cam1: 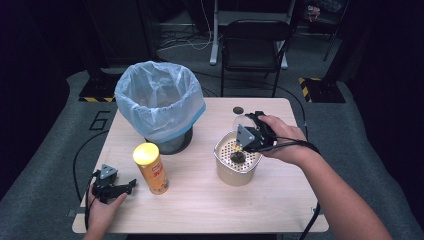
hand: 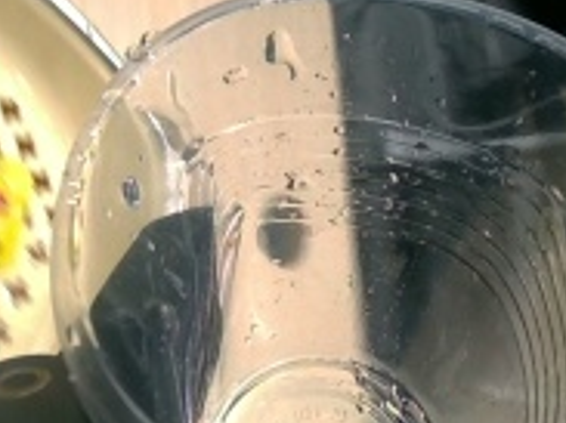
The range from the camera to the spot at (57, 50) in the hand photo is 18.8cm.
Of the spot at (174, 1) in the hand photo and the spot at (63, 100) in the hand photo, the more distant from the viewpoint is the spot at (174, 1) in the hand photo.
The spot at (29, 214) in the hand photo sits 19.7cm from the camera.
